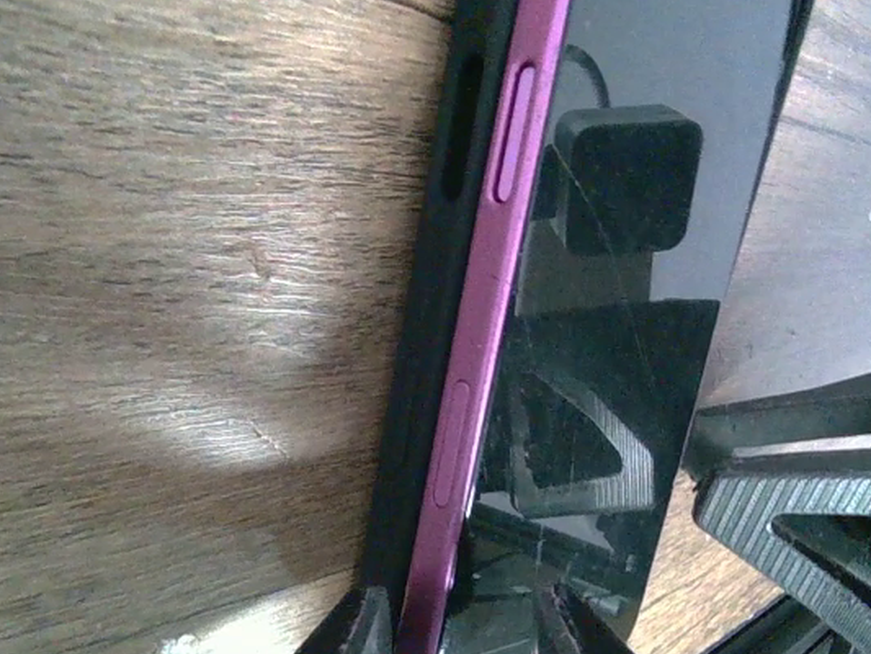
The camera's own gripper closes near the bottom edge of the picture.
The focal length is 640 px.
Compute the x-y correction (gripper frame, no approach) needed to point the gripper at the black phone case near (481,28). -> Right by 0.1 inches / up by 3.1 inches.
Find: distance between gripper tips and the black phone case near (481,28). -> 3.3 inches.
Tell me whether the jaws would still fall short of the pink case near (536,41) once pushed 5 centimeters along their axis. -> Nope.
